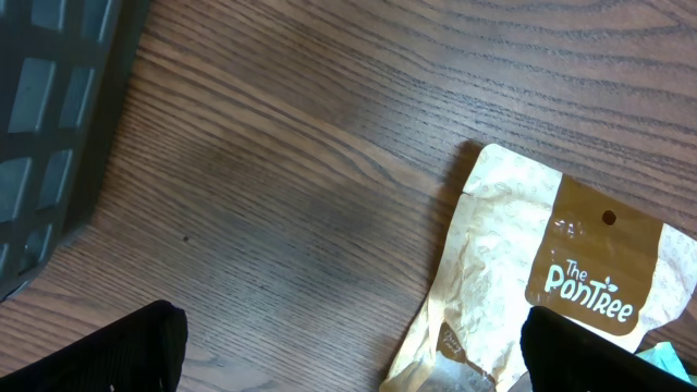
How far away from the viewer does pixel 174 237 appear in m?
0.21

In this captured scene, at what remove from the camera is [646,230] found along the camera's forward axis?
0.19 m

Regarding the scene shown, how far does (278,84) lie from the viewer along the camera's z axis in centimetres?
19.1

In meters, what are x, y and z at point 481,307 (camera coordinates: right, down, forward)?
(0.066, 0.055, 0.176)

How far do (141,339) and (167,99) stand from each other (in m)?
0.15

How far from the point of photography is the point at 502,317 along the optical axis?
17.2cm

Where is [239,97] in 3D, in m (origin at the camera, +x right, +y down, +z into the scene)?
(-0.060, -0.054, 0.192)

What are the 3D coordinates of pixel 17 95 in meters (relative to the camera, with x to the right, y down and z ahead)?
(-0.107, -0.033, 0.113)

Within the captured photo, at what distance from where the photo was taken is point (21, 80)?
0.369 ft

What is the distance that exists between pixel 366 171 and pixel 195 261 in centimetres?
11.6

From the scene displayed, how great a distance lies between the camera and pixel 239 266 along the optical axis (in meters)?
0.21

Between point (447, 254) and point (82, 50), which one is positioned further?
point (447, 254)

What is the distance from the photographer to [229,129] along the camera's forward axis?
196 millimetres

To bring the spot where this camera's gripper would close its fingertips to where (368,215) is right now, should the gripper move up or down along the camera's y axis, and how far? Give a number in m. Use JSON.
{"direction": "up", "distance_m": 0.024}

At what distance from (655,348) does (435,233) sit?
0.16 meters

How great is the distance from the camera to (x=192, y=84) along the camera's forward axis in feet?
0.63

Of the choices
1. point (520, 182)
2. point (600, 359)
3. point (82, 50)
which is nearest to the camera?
point (600, 359)

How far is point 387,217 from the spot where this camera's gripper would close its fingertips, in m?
0.11

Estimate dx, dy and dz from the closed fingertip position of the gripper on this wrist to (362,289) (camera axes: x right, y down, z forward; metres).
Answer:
(0.008, 0.022, 0.118)

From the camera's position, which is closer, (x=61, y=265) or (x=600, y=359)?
(x=600, y=359)

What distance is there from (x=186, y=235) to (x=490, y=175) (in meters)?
0.17

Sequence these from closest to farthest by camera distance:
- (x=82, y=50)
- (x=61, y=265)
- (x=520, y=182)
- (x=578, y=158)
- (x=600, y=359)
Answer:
(x=600, y=359) → (x=82, y=50) → (x=520, y=182) → (x=578, y=158) → (x=61, y=265)

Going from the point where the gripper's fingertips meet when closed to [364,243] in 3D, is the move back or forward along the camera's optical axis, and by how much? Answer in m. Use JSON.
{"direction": "forward", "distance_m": 0.112}

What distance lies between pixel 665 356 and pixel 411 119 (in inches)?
8.47

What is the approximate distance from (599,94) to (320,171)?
0.16 metres

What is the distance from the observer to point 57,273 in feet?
0.71
